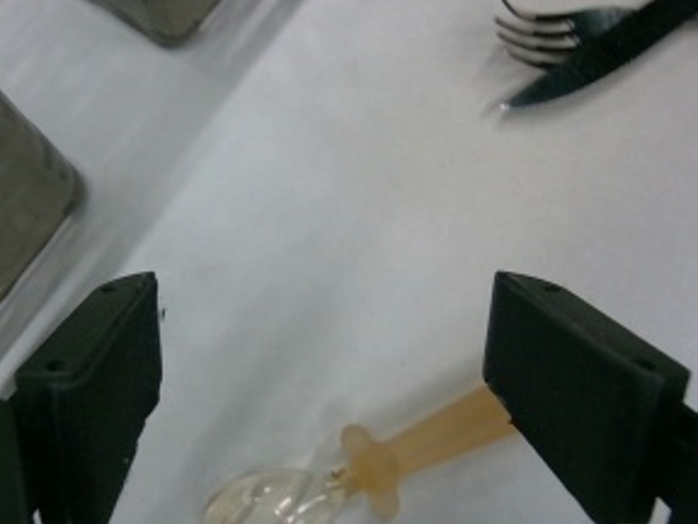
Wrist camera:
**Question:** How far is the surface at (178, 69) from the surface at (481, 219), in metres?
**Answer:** 0.119 m

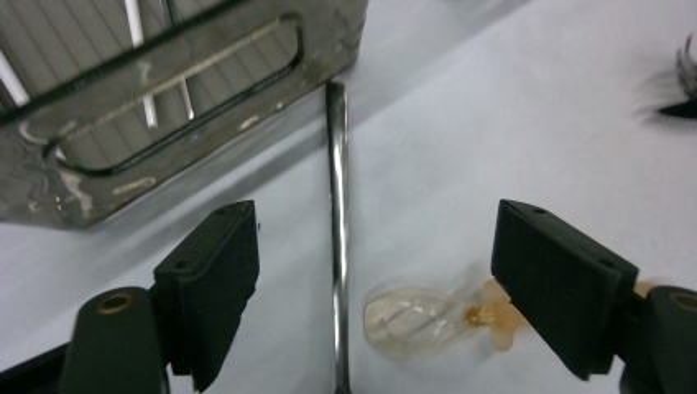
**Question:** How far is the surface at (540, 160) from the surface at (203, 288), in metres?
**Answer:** 0.159 m

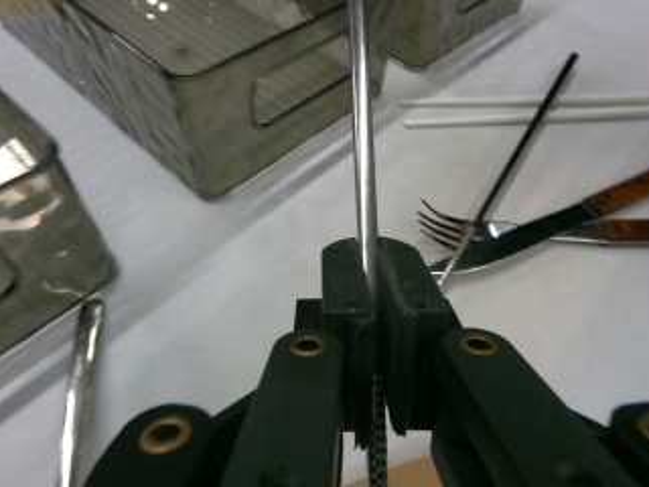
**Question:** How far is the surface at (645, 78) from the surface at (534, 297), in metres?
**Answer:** 0.237 m

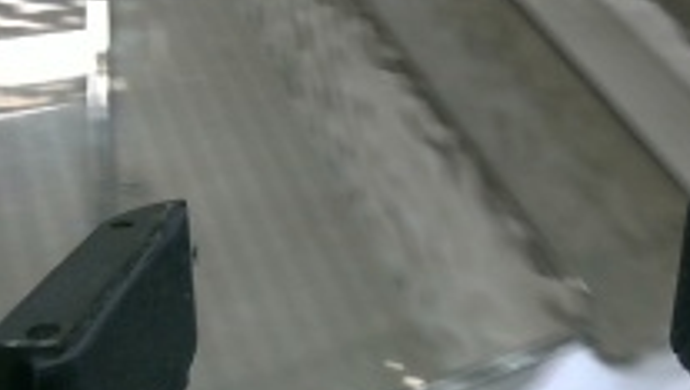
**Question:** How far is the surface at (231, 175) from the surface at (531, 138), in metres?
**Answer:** 0.111 m

